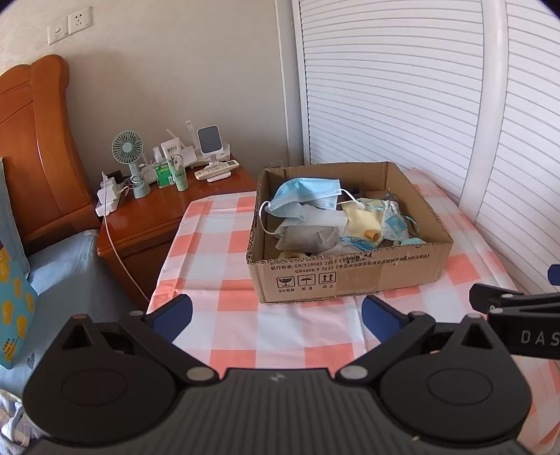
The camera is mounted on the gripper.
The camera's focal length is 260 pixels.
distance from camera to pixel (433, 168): 52.6 cm
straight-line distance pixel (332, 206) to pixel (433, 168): 31.3 cm
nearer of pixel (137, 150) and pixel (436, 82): pixel (436, 82)
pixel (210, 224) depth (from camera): 47.7 cm
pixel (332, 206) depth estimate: 43.2 cm
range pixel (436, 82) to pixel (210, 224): 56.3 cm
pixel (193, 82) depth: 78.7 cm
